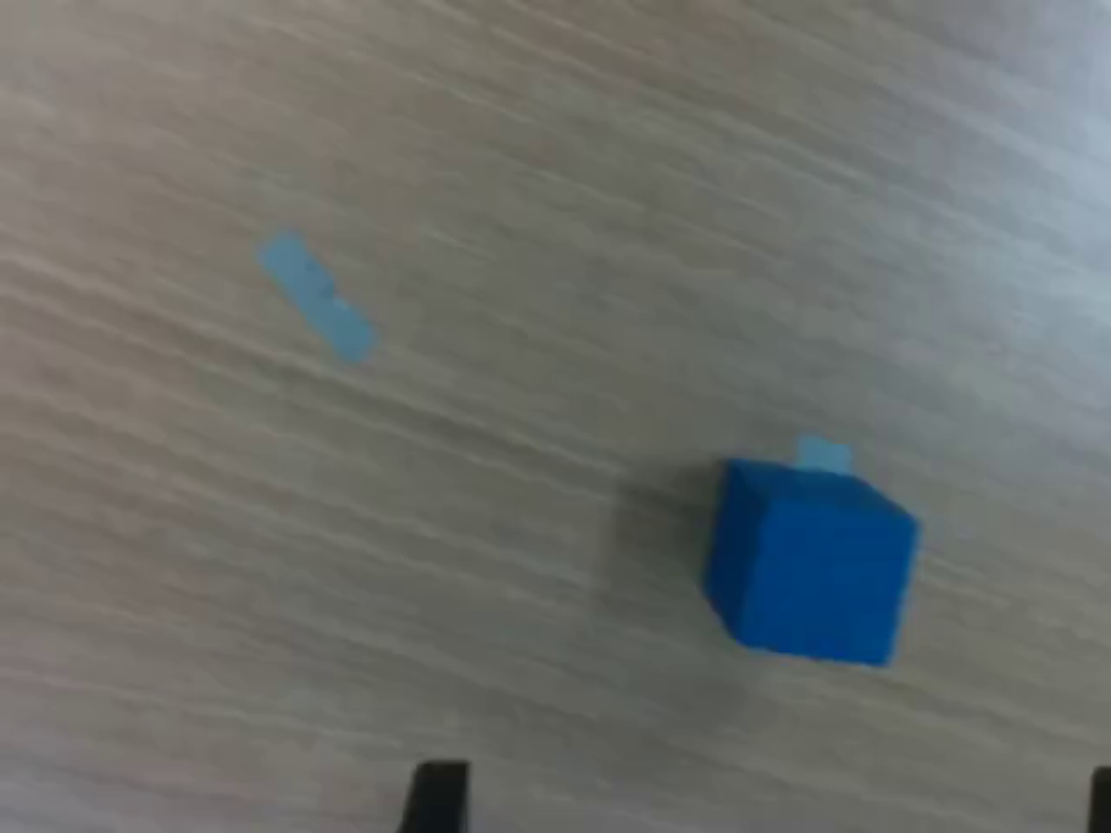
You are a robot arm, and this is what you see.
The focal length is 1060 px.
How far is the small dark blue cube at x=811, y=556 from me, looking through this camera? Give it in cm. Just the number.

16.6

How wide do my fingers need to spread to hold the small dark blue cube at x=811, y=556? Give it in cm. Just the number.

3.3

